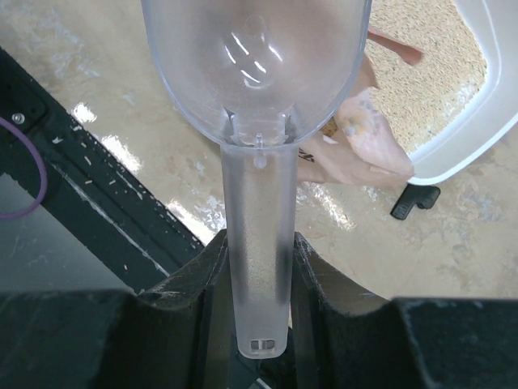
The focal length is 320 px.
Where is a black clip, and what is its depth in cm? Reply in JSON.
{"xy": [416, 194], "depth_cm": 47.1}
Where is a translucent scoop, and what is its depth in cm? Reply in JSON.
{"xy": [257, 72], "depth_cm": 9.0}
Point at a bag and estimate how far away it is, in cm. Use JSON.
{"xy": [366, 143], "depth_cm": 28.7}
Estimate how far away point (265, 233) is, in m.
0.108
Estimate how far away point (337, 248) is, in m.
0.473
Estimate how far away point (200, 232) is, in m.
0.448
